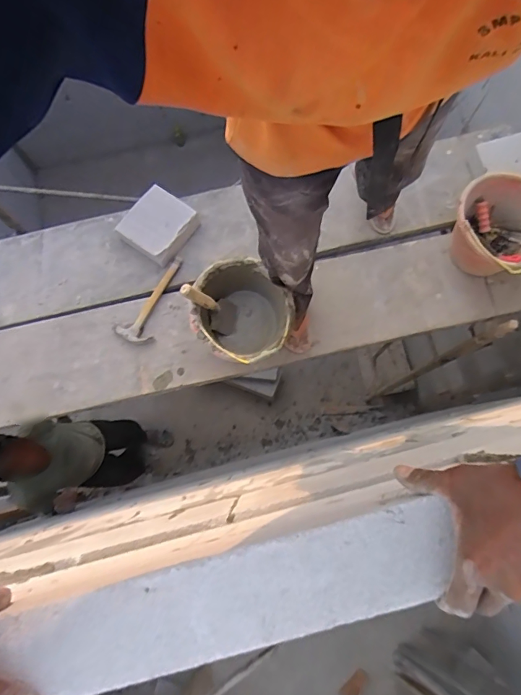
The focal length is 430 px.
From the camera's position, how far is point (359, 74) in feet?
0.896

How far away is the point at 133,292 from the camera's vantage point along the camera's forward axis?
1446 mm

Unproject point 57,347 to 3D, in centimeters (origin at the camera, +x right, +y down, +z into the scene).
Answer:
(-67.2, 0.1, 141.6)

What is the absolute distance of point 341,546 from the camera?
349 mm

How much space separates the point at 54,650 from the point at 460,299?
4.630ft

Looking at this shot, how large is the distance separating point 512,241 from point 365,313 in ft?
1.654

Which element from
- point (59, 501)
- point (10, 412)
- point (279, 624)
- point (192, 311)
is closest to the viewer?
point (279, 624)

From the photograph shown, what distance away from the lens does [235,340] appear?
4.401 feet

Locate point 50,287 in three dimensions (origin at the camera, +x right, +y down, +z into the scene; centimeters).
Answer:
(-71.5, -20.5, 145.7)

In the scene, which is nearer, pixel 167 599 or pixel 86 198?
pixel 167 599

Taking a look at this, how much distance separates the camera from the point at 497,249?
138.5cm

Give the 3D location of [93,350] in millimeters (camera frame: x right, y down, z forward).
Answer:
(-552, 11, 1416)

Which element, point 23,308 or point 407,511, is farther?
point 23,308

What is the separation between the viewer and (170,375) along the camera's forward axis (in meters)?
1.374

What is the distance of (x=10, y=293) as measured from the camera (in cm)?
146.6

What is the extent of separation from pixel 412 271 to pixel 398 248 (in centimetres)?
9.6

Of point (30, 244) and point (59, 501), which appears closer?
point (30, 244)

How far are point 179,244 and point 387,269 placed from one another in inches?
27.95

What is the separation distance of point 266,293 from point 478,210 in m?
0.727

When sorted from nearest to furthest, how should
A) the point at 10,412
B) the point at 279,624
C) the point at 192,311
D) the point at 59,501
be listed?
1. the point at 279,624
2. the point at 192,311
3. the point at 10,412
4. the point at 59,501

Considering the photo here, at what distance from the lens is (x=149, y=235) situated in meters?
1.402

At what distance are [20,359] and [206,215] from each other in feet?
2.577

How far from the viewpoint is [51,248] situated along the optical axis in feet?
4.920
